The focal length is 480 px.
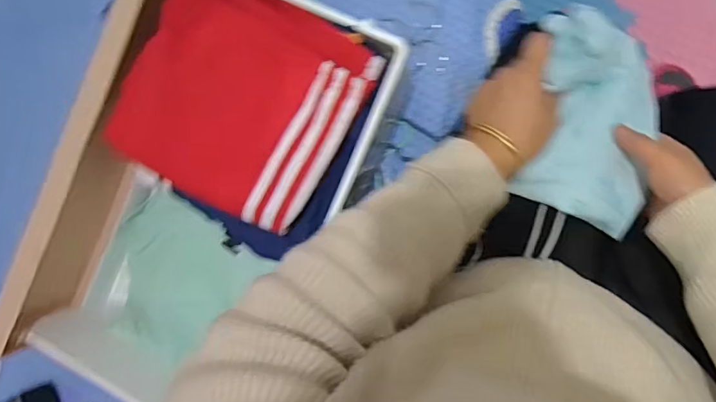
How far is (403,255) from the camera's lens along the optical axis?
0.350m

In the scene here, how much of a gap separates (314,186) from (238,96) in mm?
129

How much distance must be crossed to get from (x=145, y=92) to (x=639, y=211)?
1.598ft

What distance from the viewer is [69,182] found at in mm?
500

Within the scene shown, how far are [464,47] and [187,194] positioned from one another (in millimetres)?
335

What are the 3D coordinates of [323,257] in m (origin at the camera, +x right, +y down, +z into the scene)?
(-0.022, 0.038, 0.336)

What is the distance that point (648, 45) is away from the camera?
874mm

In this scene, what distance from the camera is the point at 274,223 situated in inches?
17.67

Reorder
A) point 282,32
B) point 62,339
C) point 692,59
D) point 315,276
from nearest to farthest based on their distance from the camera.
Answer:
point 315,276 → point 282,32 → point 62,339 → point 692,59

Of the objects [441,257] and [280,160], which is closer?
[441,257]

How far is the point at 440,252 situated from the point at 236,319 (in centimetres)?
15.1

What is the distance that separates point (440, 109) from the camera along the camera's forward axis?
54.6 cm

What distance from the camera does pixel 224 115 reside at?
1.610 ft

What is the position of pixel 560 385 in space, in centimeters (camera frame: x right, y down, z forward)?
(14.0, 12.7, 32.7)

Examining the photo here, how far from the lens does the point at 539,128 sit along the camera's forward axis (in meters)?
0.383

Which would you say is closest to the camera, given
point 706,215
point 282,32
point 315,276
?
point 315,276

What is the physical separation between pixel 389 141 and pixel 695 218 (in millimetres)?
311

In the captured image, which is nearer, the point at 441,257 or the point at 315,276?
the point at 315,276

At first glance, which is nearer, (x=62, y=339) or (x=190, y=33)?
(x=190, y=33)

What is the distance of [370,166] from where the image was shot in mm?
553

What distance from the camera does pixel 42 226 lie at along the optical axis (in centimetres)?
49.8

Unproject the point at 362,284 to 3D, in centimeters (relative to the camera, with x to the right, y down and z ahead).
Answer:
(0.4, 5.8, 33.8)

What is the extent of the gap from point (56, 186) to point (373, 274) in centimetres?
34.2
